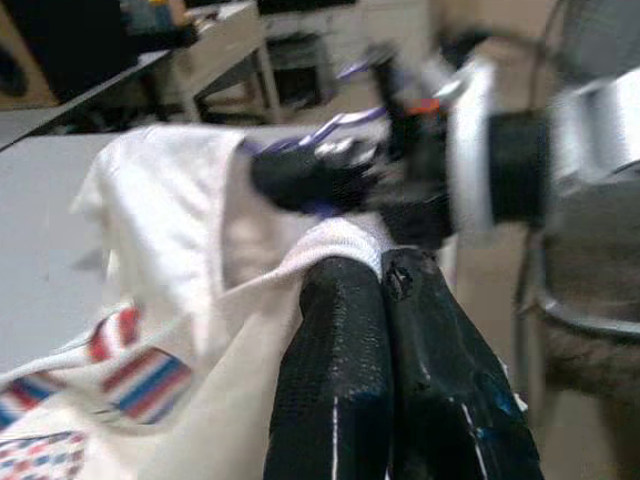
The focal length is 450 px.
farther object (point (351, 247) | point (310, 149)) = point (310, 149)
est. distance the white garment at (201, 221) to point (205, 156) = 42 millimeters
